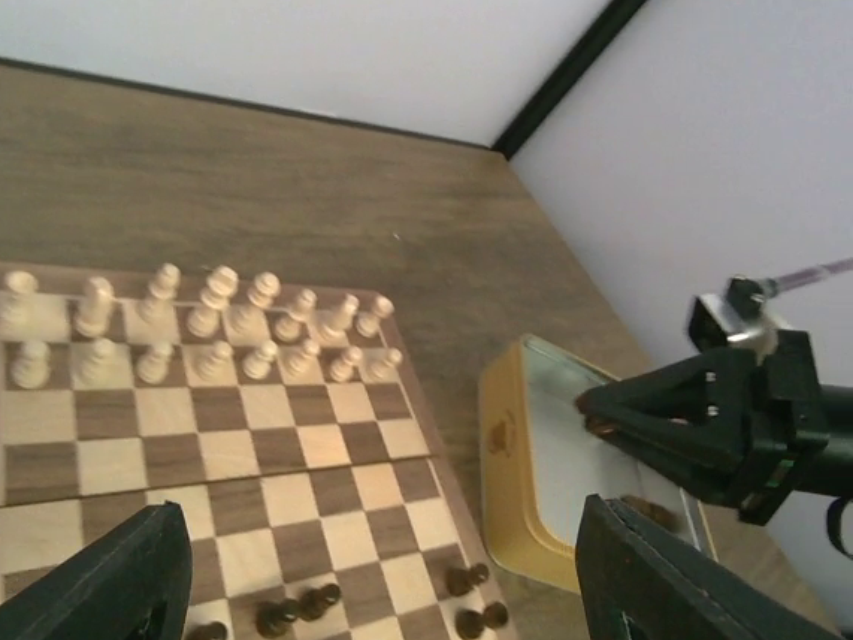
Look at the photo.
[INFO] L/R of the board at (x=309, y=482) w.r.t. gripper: left
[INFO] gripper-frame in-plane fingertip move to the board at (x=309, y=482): left: 43 mm; down: 158 mm
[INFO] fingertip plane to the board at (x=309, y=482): 201 mm
